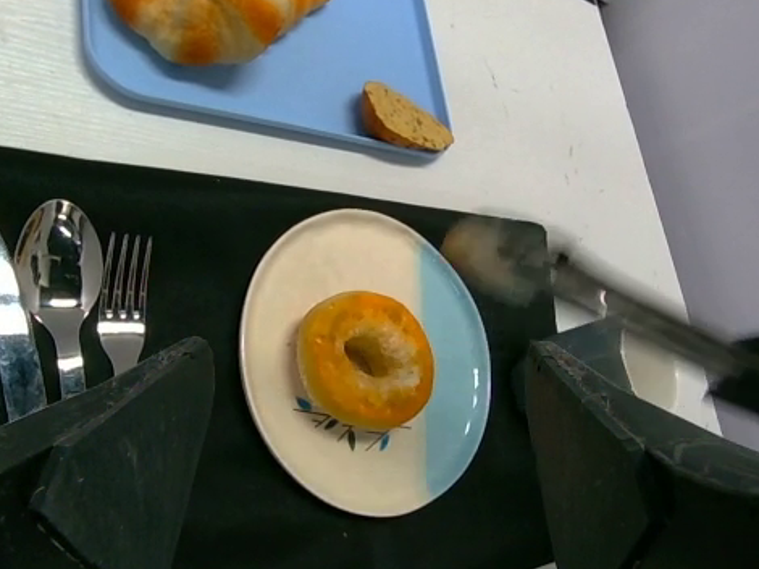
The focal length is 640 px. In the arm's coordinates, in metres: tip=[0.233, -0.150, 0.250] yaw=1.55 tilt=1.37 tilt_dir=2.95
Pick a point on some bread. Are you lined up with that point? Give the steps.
Bread: at (391, 115)
Spot straight below the gripper: (85, 465)
Offset right in the picture: about 0.167 m
Offset up in the picture: about 0.280 m
Picture right, in the arm's axes = (cos(yaw), sin(yaw)) = (cos(1.55), sin(1.55)) = (0.021, 1.000)
Picture up, in the arm's axes = (-sin(yaw), cos(yaw)) = (-1.000, 0.021)
Move = offset right * picture right + offset up * picture up = 0.167 * (0.021, 1.000) + 0.280 * (-1.000, 0.021) = (-0.276, 0.173) m
Target = tip + move = (0.233, -0.150) + (-0.276, 0.173) = (-0.043, 0.023) m
Length of the move = sqrt((-0.276)^2 + 0.173^2) = 0.326 m
Lined up (within 0.02 m)? 0.326 >= 0.02, so no
